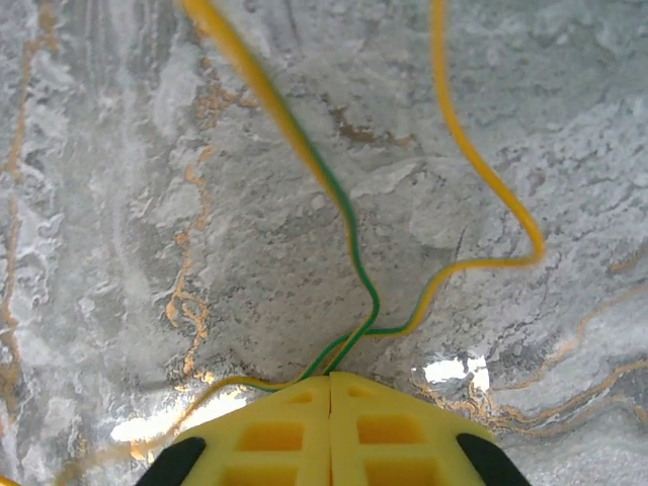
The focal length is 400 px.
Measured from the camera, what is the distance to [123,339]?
9.0cm

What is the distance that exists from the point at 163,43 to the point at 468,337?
3.50 inches

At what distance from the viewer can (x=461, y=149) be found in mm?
80

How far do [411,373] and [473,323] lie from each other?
0.018 metres

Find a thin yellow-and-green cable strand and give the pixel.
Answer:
[356,261]

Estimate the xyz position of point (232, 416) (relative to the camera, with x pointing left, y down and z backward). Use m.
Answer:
(0.017, 0.032, -0.072)

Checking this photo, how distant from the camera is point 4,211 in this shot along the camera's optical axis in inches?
3.24

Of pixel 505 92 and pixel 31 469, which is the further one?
pixel 31 469

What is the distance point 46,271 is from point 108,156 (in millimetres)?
30

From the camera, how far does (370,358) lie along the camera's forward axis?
0.301 feet

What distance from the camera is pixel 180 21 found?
0.074 m

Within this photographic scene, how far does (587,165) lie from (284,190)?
63 millimetres

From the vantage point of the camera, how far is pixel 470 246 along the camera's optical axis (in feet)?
0.280

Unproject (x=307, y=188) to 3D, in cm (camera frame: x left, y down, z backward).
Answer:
(0.4, -1.1, -8.2)

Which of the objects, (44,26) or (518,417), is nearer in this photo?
(44,26)

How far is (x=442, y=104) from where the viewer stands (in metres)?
0.078

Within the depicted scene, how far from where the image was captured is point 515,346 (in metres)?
0.092
